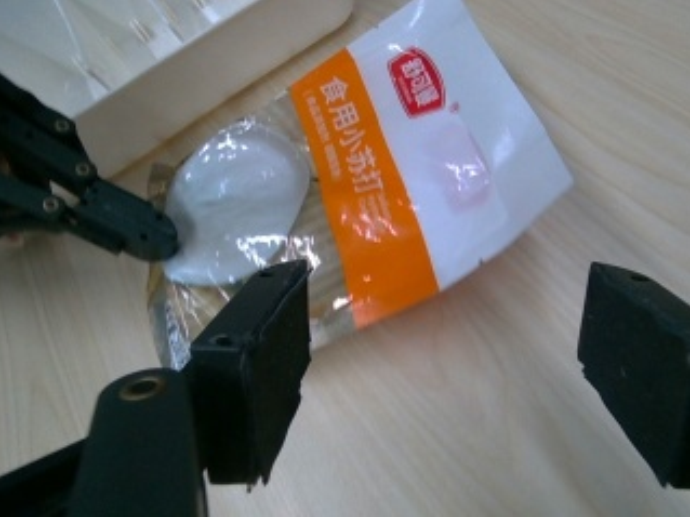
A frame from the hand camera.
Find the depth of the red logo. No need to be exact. 22 centimeters
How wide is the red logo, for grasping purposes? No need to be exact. 2 centimeters
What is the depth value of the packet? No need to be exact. 21 centimeters
